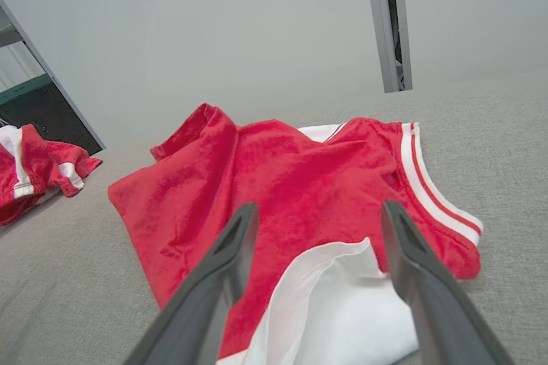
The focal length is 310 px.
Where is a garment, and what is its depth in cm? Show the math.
Pixel: (27, 166)
Endpoints: (4, 126), (37, 203)
Size in pixels = √((37 − 4)² + (203 − 126)²) = 84 px
Real size ≈ 11.6 cm
Depth = focal length × real size ÷ size in pixels = 310 × 11.6 ÷ 84 = 42.8 cm
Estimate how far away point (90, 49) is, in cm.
83.0
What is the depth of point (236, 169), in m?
0.283
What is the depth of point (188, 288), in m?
0.072
